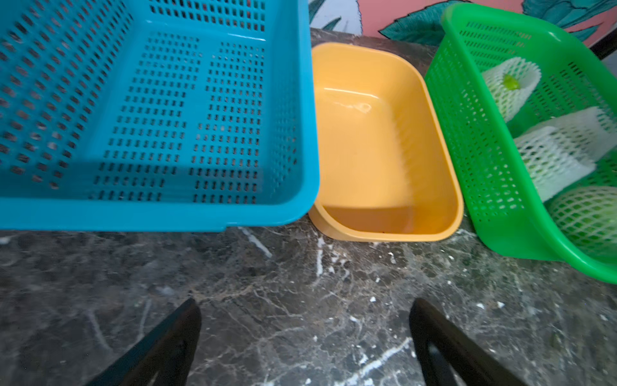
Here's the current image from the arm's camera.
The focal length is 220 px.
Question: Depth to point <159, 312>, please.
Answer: Approx. 19.3 centimetres

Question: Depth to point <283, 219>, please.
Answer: Approx. 13.8 centimetres

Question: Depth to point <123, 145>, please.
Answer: Approx. 24.2 centimetres

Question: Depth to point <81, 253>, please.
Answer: Approx. 19.9 centimetres

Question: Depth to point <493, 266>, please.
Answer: Approx. 27.1 centimetres

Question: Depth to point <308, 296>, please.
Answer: Approx. 22.0 centimetres

